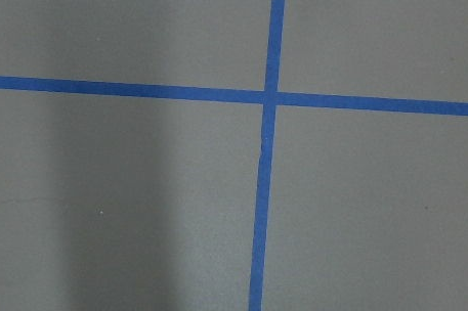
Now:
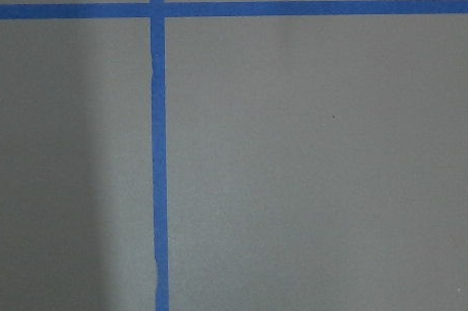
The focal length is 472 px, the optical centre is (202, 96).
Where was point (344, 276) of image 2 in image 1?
out of view
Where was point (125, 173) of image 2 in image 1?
[227, 242]
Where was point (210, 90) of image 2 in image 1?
[312, 173]
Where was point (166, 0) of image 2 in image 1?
[279, 90]
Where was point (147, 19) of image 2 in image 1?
[261, 106]
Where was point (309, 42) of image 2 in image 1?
[408, 137]
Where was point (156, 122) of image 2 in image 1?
[260, 198]
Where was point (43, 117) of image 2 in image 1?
[159, 185]
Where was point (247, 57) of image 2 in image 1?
[349, 146]
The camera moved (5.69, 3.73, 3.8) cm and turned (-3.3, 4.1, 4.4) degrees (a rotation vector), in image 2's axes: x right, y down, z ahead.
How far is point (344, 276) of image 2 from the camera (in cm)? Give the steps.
Same point in image 1: out of view, so can't triangulate
Depth: about 36.0 cm
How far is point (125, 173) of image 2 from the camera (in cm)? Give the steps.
Same point in image 1: (227, 242)
Lens distortion: small
With the camera's turn undone = (227, 242) rotated by (3.3, -4.1, -4.4) degrees = (203, 211)
Parallax in x = 203 - 125 = 78 px
Pixels from centre = 203 - 202 = 1 px
Depth = (focal length * move right - pixels from centre * move ahead) / parallax = (472 * 5.69 - 1 * 3.8) / 78 = (2685.68 - 3.8) / 78 = 2681.88 / 78 = 34.4 cm
